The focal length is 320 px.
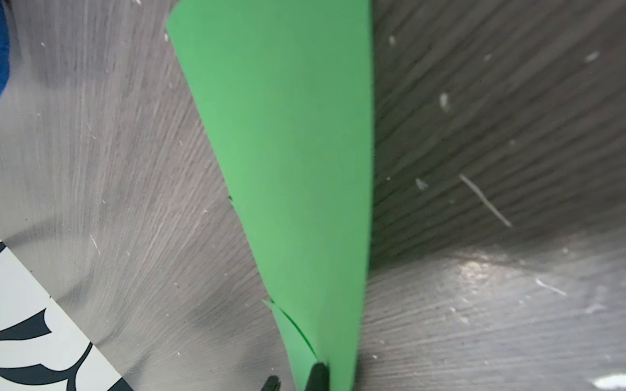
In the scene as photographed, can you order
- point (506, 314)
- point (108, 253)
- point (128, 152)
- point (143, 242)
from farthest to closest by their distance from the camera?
1. point (108, 253)
2. point (143, 242)
3. point (128, 152)
4. point (506, 314)

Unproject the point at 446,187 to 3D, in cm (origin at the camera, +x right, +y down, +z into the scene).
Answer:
(3.4, -0.2, 8.0)

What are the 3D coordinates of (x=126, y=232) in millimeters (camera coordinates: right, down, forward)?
(-125, 24, 230)

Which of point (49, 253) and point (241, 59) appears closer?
point (241, 59)

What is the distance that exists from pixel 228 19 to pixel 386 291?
94 millimetres

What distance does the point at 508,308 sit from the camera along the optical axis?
8.5 centimetres

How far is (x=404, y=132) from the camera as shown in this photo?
3.14 inches

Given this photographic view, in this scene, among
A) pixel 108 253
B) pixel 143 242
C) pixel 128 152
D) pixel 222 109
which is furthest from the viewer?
pixel 108 253

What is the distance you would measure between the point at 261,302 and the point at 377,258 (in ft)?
0.273

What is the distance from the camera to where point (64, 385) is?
616 millimetres

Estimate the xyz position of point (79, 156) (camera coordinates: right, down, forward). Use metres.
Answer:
(-0.142, -0.023, 0.210)

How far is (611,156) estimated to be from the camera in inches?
2.26

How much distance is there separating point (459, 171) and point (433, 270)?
0.033 meters

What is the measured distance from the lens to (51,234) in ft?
1.196

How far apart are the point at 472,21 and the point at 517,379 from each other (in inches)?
3.82

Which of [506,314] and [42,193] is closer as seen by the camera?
[506,314]

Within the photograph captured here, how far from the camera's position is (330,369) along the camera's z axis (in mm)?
88

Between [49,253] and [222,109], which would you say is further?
[49,253]

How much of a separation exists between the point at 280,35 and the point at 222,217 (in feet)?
0.283

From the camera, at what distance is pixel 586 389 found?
8.3 centimetres

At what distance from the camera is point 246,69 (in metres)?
0.097

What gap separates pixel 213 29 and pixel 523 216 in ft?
0.319

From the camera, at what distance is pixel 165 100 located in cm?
13.2
